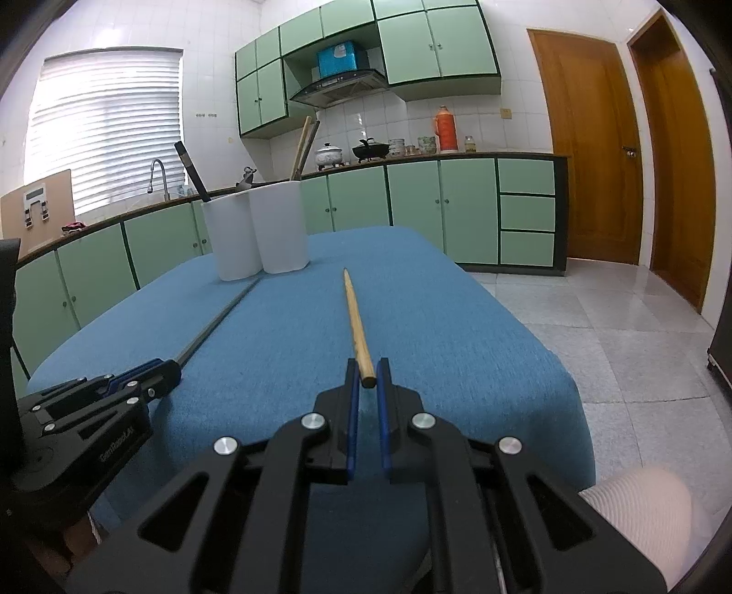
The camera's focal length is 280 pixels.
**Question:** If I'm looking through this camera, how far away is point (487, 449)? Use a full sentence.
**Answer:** By my estimate, point (487, 449) is 0.07 m from the camera.

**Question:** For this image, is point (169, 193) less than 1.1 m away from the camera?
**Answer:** Nope.

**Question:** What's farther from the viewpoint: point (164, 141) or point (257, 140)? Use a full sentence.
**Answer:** Checking point (164, 141) against point (257, 140), the farther from the camera turns out to be point (257, 140).

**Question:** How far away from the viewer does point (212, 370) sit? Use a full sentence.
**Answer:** Along the camera's viewing axis, point (212, 370) is 0.17 m out.

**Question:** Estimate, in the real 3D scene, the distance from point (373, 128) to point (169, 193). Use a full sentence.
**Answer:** The real-world distance between point (373, 128) and point (169, 193) is approximately 1.74 m.

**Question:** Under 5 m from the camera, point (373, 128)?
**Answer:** Yep.

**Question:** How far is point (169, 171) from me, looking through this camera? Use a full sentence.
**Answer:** Point (169, 171) is at a depth of 1.62 m.

